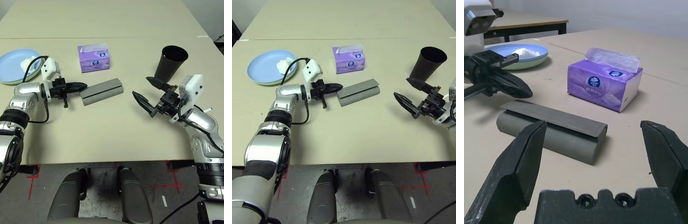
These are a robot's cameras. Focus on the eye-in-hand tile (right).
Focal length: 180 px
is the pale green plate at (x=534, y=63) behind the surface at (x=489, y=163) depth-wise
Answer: Yes
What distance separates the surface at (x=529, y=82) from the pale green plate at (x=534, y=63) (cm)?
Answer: Around 8.9 cm
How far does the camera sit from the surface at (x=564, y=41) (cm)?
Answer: Around 83.2 cm
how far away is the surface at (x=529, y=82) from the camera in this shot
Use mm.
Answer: Around 433 mm
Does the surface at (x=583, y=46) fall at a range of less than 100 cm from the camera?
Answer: Yes
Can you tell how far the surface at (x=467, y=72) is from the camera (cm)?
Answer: Around 28.4 cm
